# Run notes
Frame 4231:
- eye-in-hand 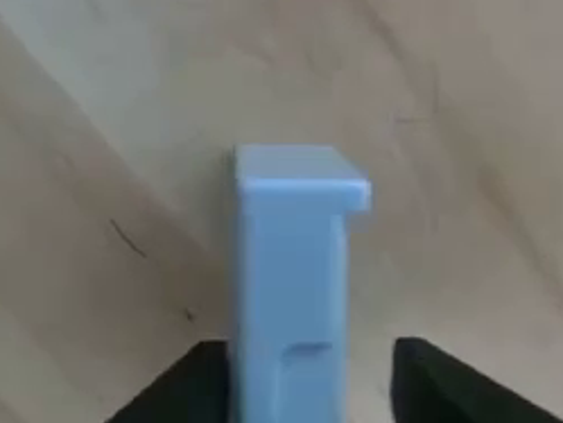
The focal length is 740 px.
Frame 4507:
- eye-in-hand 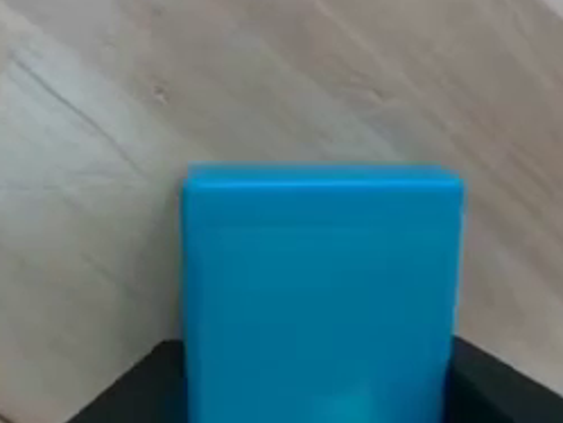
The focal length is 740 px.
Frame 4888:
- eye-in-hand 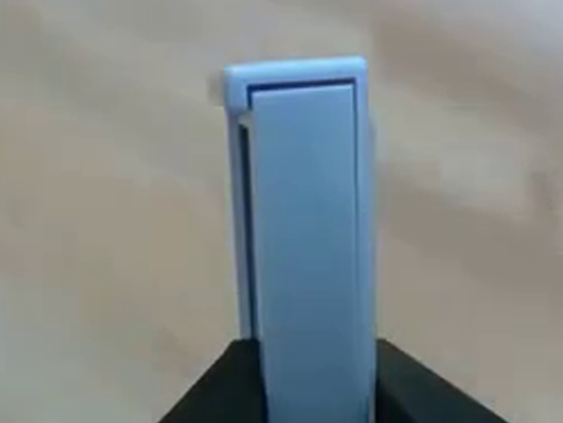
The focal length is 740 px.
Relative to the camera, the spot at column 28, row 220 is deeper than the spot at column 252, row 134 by 17 cm.
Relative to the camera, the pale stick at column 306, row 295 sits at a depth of 9 cm.
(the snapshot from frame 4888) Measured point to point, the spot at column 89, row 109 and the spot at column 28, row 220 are 5 cm apart.
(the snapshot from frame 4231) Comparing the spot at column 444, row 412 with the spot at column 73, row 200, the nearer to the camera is the spot at column 444, row 412.
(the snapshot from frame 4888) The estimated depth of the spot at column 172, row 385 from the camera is 22 cm.
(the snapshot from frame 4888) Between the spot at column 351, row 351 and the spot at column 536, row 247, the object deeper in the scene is the spot at column 536, row 247.
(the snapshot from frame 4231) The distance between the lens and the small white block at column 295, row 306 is 9 cm.
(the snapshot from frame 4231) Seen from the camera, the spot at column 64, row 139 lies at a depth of 12 cm.
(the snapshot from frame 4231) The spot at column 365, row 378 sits 13 cm from the camera.
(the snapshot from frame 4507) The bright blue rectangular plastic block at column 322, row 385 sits 9 cm from the camera.
